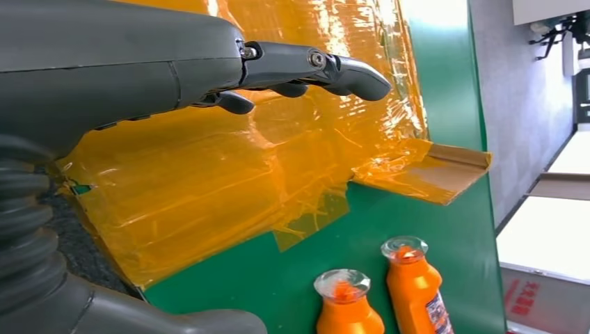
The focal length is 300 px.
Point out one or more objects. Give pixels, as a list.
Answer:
- yellow plastic sheet (229, 167)

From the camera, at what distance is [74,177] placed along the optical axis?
7.85 inches

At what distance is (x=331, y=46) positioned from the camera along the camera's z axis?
0.35 meters

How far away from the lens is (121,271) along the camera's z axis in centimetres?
21.7
